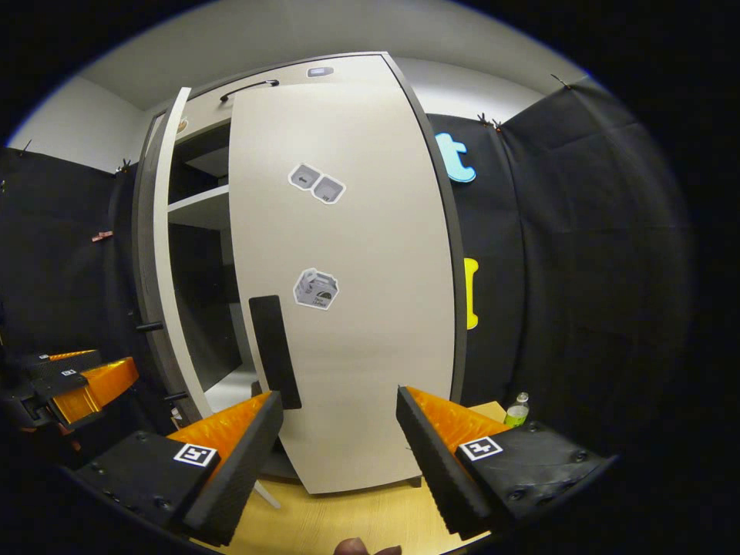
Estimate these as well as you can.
Estimate depth: the spot at pixel 348,199. 29.8 cm
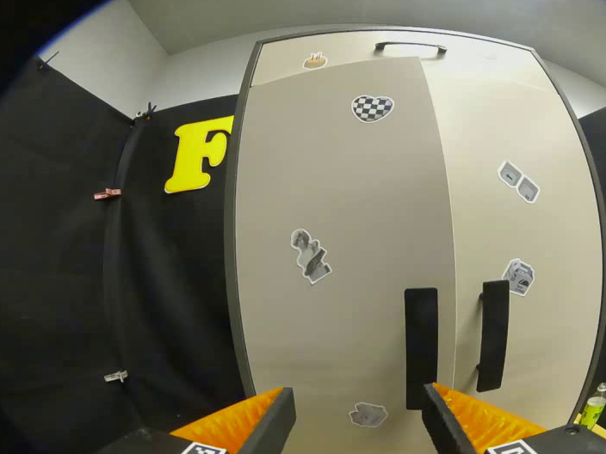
Estimate depth: the spot at pixel 471,438. 6.0 cm
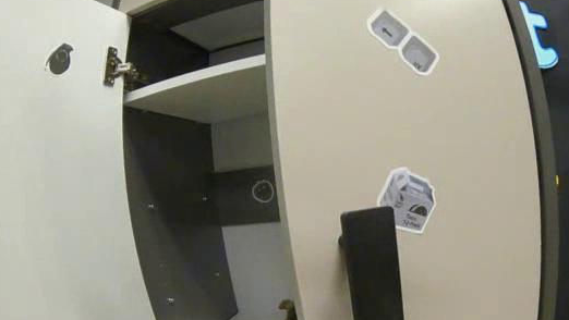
Estimate depth: the spot at pixel 156,68. 52.8 cm
